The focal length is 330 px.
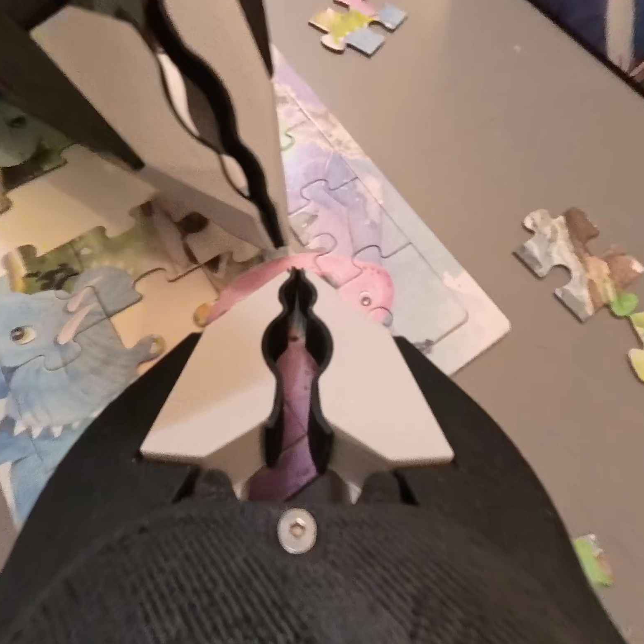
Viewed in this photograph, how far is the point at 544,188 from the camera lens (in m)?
0.185

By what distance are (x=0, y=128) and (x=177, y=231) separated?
0.119 metres

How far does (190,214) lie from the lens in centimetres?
16.1

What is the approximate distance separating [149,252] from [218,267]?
3.5cm

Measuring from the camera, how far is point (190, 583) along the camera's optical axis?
0.046m

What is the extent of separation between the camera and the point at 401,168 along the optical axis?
0.180 meters

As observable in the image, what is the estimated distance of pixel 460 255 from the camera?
171 millimetres

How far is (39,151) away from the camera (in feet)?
0.527

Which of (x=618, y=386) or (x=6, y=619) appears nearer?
(x=6, y=619)

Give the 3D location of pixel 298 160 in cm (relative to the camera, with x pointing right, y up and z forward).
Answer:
(-1.4, 8.9, 17.5)

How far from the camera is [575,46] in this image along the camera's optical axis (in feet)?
0.697

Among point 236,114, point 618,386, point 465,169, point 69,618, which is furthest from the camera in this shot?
point 465,169

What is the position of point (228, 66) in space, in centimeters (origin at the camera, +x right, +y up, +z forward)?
(-3.2, 8.8, 10.6)

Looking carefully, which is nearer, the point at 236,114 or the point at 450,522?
the point at 450,522

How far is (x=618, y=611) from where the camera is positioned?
0.464 ft

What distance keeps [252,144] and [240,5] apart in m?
0.043

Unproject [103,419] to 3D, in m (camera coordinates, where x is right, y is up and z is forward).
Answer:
(-0.047, -0.020, 0.069)

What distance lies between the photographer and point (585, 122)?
0.650 ft

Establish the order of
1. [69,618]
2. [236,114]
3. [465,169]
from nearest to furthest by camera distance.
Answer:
[69,618] < [236,114] < [465,169]

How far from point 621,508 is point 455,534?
146mm

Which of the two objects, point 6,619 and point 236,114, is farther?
point 236,114

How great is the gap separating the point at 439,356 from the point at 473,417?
8.4cm

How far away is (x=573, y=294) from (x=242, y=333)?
6.47 inches
